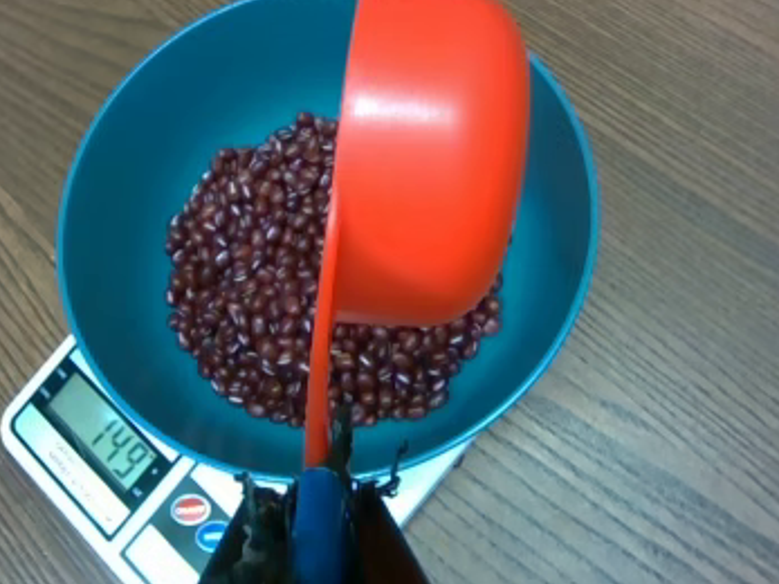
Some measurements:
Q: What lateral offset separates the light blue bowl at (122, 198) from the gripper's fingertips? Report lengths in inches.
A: Maybe 3.0 in left.
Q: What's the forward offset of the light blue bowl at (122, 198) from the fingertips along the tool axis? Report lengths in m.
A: The light blue bowl at (122, 198): 0.174 m.
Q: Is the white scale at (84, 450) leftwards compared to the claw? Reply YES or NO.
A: YES
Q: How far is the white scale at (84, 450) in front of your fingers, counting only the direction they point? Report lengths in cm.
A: 16.6 cm ahead.
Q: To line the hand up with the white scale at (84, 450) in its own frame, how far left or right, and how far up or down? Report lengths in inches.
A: It's 4.1 in left and 4.8 in down.
